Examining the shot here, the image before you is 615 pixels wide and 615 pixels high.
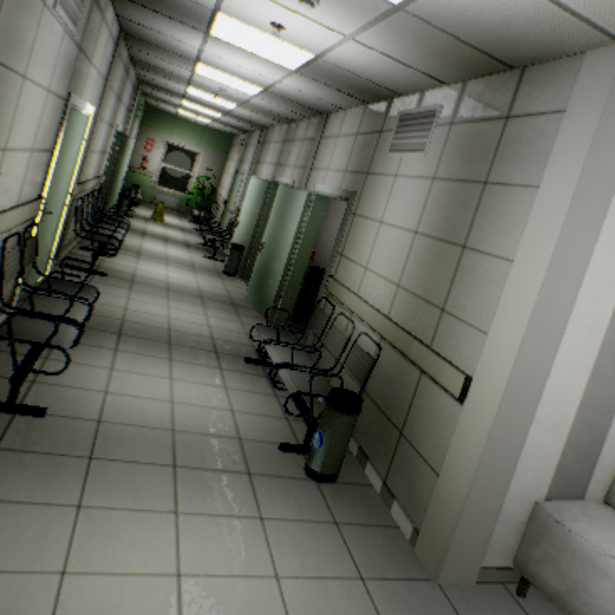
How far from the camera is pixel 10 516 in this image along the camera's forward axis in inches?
116

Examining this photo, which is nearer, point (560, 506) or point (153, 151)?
point (560, 506)

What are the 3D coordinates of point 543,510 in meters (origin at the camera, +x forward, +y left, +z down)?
(3.22, -1.46, 1.24)

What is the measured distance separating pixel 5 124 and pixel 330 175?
14.2 feet

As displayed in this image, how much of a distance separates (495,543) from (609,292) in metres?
1.72

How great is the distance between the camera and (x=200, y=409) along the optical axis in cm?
470

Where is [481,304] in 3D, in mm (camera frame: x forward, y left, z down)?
(3415, -1160, -28)

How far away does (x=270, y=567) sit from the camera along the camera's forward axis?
3.04 metres

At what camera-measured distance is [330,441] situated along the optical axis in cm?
399

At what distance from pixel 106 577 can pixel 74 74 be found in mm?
4410

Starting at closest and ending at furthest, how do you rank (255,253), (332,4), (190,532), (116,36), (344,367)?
1. (190,532)
2. (332,4)
3. (344,367)
4. (116,36)
5. (255,253)

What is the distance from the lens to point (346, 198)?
6.41m

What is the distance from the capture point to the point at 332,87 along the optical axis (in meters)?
6.26

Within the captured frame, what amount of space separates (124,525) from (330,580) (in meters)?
1.13

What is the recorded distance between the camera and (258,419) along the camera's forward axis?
4.82 metres

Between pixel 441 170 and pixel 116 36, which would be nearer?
pixel 441 170

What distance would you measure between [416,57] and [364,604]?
380cm

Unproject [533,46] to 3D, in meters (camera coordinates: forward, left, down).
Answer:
(3.10, -1.43, -1.65)

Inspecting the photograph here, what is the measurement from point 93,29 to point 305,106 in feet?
11.3

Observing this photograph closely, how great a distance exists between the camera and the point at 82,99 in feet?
19.4

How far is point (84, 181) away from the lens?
8038 millimetres

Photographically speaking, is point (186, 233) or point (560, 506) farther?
point (186, 233)

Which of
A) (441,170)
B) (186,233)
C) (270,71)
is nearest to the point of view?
(441,170)
